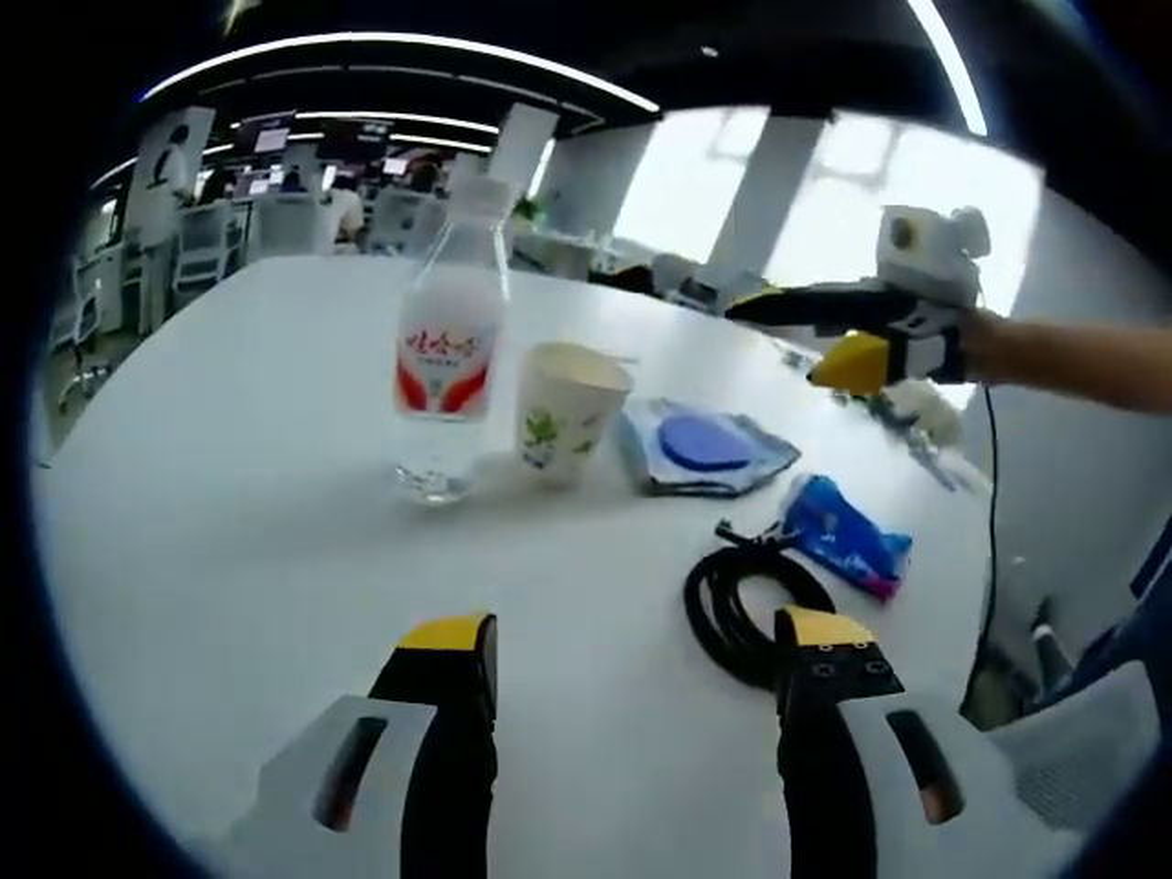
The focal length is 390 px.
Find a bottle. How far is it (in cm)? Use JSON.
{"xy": [449, 328], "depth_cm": 15.4}
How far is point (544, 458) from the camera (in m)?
0.245
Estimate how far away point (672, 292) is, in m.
2.620
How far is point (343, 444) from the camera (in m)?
0.218
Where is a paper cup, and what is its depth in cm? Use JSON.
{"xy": [575, 385], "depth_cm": 21.5}
